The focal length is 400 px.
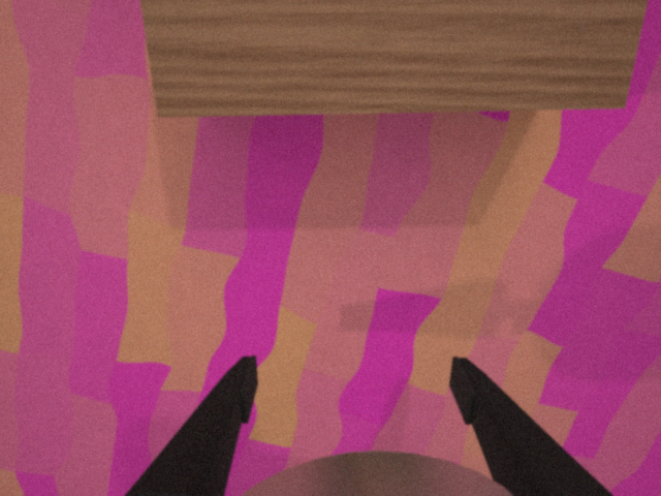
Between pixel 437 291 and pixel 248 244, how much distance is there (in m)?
0.09

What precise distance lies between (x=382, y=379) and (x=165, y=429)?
0.389 feet

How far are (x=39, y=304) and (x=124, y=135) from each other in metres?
0.09

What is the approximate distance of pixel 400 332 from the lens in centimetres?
19.1

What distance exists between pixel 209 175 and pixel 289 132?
0.04 meters

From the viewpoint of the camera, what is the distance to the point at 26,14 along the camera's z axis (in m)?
0.15

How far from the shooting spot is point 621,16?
0.339ft

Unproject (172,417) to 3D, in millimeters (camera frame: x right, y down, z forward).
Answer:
(-83, 90, 209)

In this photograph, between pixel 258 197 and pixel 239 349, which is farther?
pixel 239 349

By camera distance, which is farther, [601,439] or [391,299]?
[601,439]

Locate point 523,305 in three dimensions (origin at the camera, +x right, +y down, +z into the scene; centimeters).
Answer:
(9.0, 2.7, 18.6)

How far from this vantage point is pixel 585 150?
16.3 centimetres

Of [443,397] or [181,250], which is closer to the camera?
[181,250]

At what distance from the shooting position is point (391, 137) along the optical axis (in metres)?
0.16

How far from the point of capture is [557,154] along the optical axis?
163 mm

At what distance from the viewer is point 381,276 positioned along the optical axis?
18.2cm

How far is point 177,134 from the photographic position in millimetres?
162
